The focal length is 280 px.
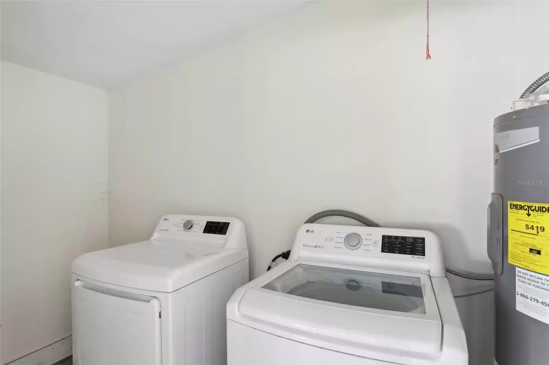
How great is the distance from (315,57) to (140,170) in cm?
143

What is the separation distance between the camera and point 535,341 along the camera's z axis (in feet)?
2.10

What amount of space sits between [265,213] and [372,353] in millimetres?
961

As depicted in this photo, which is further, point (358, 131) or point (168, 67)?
point (168, 67)

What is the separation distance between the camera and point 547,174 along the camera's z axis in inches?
24.4

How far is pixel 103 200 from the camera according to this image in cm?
215

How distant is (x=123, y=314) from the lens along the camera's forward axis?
103 cm

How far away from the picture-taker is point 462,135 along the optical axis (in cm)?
112

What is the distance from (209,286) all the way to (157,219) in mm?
943

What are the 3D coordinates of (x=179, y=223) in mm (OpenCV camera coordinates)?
(-553, 240, 1618)

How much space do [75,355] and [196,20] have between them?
1.67 m

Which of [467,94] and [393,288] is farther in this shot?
[467,94]

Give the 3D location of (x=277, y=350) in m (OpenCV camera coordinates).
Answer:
(0.01, 0.44, 0.72)

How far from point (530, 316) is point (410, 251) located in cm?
42

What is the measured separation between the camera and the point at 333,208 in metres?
1.35

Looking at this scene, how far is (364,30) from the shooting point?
1.30 m

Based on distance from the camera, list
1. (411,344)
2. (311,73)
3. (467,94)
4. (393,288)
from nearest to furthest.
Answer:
(411,344), (393,288), (467,94), (311,73)

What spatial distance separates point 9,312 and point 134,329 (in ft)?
4.03

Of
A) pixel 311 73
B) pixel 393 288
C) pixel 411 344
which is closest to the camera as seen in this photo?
pixel 411 344

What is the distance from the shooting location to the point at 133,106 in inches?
81.1

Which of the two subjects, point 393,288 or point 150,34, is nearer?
point 393,288

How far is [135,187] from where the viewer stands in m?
2.02

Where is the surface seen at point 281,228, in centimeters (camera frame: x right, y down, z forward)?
(4, 25, 147)
